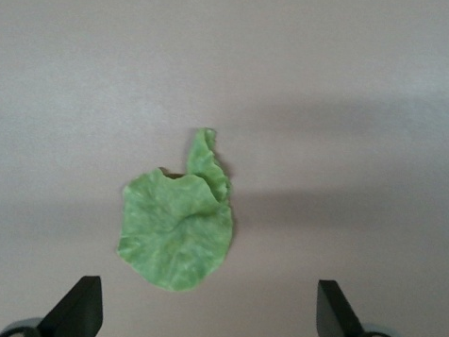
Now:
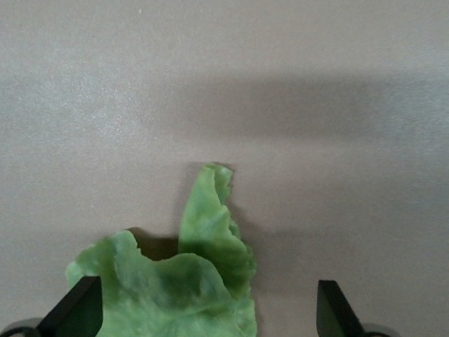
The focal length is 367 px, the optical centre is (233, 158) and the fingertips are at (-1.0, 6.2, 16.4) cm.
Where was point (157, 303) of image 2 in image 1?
[175, 206]
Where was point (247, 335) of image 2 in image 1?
[227, 227]
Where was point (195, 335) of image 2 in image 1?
[197, 229]
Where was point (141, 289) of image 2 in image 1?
[165, 200]
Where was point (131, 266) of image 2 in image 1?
[159, 187]
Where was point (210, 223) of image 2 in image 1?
[203, 160]
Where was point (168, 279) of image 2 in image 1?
[181, 192]
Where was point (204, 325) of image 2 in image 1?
[201, 222]
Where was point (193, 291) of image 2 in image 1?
[195, 197]
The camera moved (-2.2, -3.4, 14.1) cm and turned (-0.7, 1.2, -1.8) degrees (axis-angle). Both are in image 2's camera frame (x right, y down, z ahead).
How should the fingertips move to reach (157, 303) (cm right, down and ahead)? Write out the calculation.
In image 1: (175, 206)
Lens distortion: small
Without the rotation = (175, 206) rotated by (0.7, -1.2, 1.8) degrees = (166, 200)
Disparity in y = 200 - 303 = -103 px
Pixels from centre = 200 - 158 = 42 px
Depth = (focal length * move down - pixels from centre * move ahead) / disparity = (367 * (-3.4) - 42 * 14.1) / (-103) = (-1247.8 - 592.2) / (-103) = -1840 / (-103) = 17.9 cm
Right of the camera = (x - centre x) * depth / focal length = (157 - 233) * 17.9 / 367 = -3.7 cm
Down from the camera = (y - centre y) * depth / focal length = (303 - 158) * 17.9 / 367 = 7.1 cm
Offset = (right, down, depth) - fingertips = (-3.7, 7.1, 17.9) - (-1.0, 6.2, 16.4) = (-2.7, 0.9, 1.5) cm
Would the fingertips close on that exact spot? maybe
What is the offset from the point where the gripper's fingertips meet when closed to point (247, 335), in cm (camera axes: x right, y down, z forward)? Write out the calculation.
In image 1: (227, 227)
Lens distortion: small
Without the rotation = (227, 227) rotated by (0.7, -1.2, 1.8) degrees = (217, 222)
Disparity in y = 222 - 335 = -113 px
Pixels from centre = 222 - 158 = 64 px
Depth = (focal length * move down - pixels from centre * move ahead) / disparity = (367 * (-3.4) - 64 * 14.1) / (-113) = (-1247.8 - 902.4) / (-113) = -2150.2 / (-113) = 19.0 cm
Right of the camera = (x - centre x) * depth / focal length = (247 - 233) * 19.0 / 367 = 0.7 cm
Down from the camera = (y - centre y) * depth / focal length = (335 - 158) * 19.0 / 367 = 9.2 cm
Offset = (right, down, depth) - fingertips = (0.7, 9.2, 19.0) - (-1.0, 6.2, 16.4) = (1.7, 3.0, 2.6) cm
Would the fingertips close on that exact spot? no
